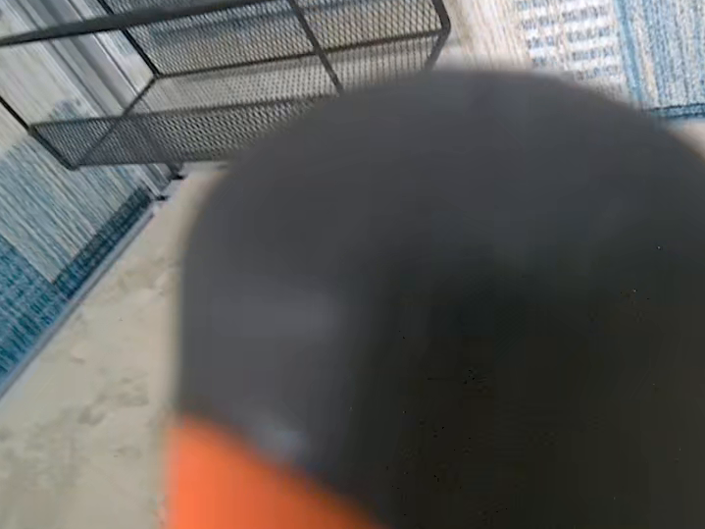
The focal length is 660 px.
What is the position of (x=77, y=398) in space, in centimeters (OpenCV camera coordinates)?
(-18.7, 8.6, 50.6)

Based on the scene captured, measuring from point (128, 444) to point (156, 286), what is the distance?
0.496 feet

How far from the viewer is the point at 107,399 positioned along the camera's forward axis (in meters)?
0.490

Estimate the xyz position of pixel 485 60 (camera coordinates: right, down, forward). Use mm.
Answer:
(100, -142, 474)

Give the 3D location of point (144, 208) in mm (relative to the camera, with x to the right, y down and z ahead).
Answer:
(-219, -60, 766)

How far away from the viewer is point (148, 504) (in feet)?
1.318

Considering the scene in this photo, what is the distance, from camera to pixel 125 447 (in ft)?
1.461

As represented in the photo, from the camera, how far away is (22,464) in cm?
48.5

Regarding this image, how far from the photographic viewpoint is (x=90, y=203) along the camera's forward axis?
0.715 metres

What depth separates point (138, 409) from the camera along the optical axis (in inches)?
18.37

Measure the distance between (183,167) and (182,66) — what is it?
0.140 metres

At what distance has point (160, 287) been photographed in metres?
0.560

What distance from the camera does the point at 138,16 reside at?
1.579 feet

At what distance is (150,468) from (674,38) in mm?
408

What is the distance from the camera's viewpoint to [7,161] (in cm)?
65.2
